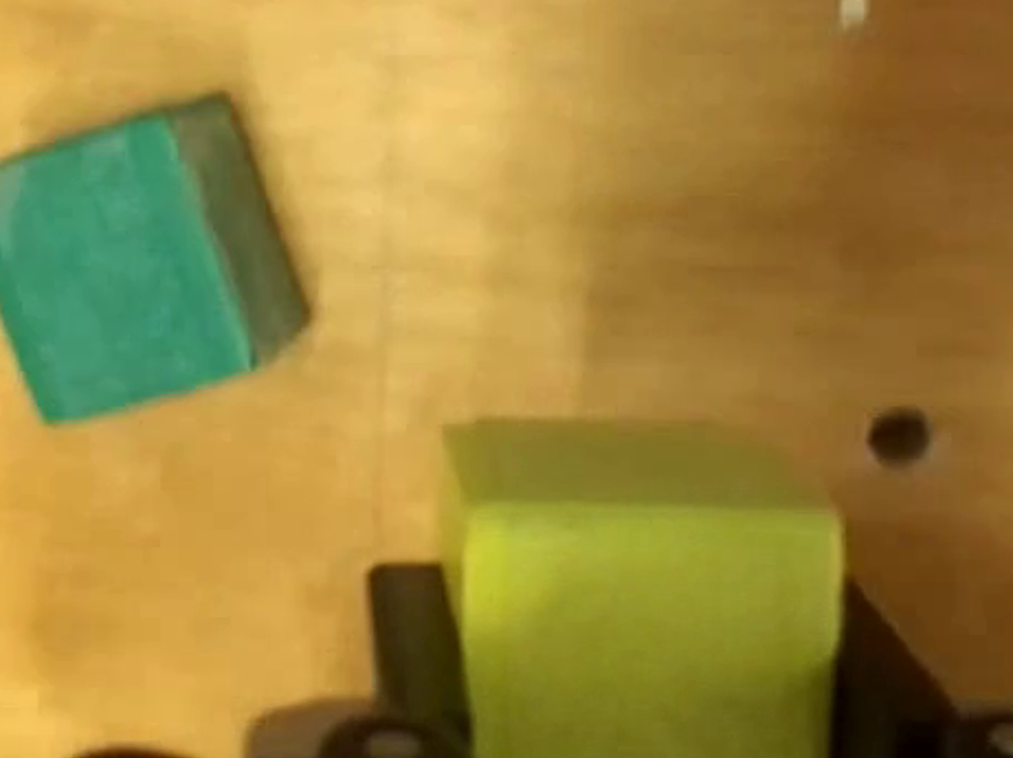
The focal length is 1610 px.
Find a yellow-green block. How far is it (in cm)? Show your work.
Position in the image: (647, 649)
Edges: (456, 616), (842, 624)
Apparent size = sqrt((842 - 456)^2 + (624 - 616)^2) = 386 px
True size ≈ 3.6 cm
Distance = focal length * true size / apparent size = 1610 * 3.6 / 386 = 15.0 cm
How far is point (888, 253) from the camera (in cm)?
23.4
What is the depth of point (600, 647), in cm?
15.0
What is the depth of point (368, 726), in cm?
12.9
